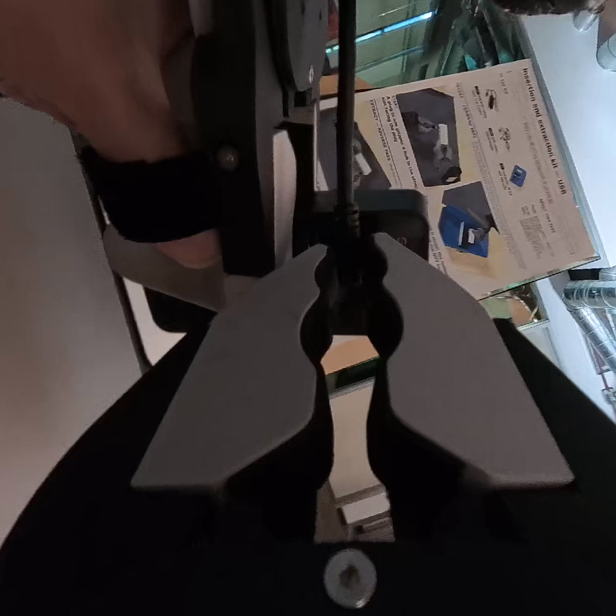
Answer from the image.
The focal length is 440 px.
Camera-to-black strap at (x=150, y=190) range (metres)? The distance from the camera to the black strap at (x=150, y=190) is 0.12 meters.
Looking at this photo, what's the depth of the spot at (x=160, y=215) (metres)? The spot at (x=160, y=215) is at a depth of 0.12 meters.
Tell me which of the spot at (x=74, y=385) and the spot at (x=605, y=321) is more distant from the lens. Between the spot at (x=605, y=321) and the spot at (x=74, y=385), the one that lies farther from the camera is the spot at (x=605, y=321).
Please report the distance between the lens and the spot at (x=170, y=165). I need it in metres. The spot at (x=170, y=165) is at a depth of 0.12 meters.
